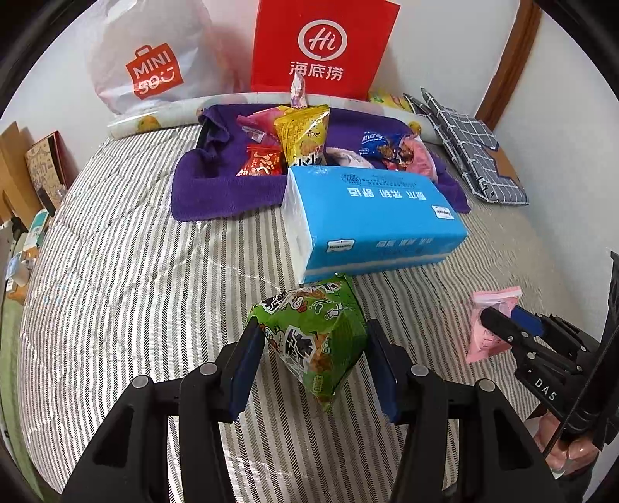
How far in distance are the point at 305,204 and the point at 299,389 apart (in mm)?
128

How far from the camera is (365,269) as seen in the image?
0.649 ft

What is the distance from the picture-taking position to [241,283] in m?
0.184

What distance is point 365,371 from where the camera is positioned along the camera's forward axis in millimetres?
161

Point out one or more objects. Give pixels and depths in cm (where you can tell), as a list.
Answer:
- blue tissue pack (371, 216): 16.7 cm
- purple towel (217, 193): 19.3 cm
- red paper bag (321, 47)
- green snack bag (315, 334): 9.5 cm
- white plastic bag (150, 66)
- striped bedspread (115, 271): 16.2 cm

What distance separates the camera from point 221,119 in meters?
0.291

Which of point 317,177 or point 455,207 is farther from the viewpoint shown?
point 455,207

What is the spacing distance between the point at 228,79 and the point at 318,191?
345mm

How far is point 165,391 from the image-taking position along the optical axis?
0.063m

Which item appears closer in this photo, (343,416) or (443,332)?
(343,416)

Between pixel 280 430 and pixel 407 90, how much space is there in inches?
28.15

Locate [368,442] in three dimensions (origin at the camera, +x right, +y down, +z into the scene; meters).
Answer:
(0.039, 0.128, 0.131)

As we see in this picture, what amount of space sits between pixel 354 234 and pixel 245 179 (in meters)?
0.111

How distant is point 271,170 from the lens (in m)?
0.228

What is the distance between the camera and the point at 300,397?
14.4 cm

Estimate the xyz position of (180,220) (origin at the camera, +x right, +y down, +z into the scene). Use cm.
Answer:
(-13.1, -4.2, 20.3)

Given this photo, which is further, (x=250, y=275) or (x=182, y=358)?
(x=250, y=275)

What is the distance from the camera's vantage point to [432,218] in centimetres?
18.3
